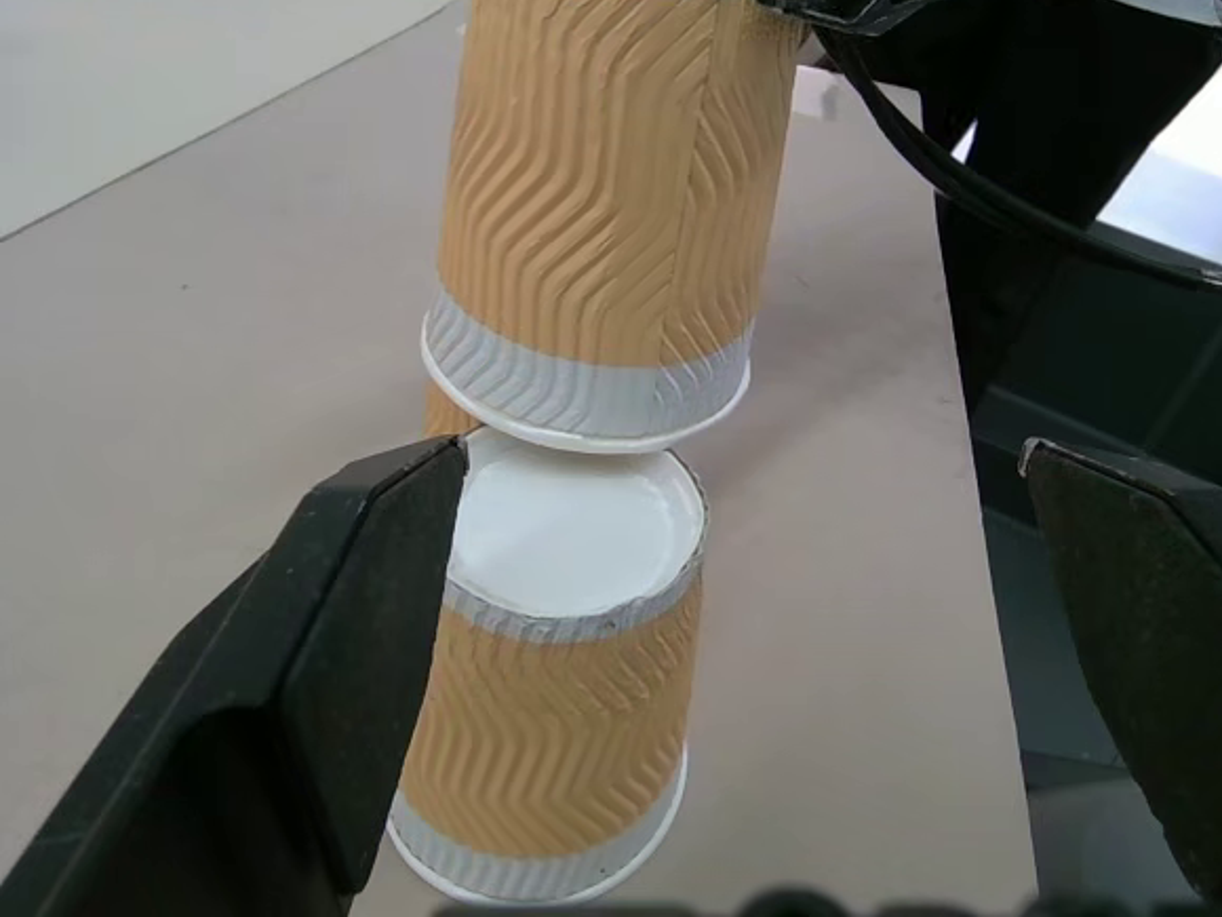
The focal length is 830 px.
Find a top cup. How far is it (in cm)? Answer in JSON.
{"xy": [624, 83], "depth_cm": 12.1}
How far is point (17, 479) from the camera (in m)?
0.238
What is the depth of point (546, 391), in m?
0.142
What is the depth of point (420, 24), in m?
0.650
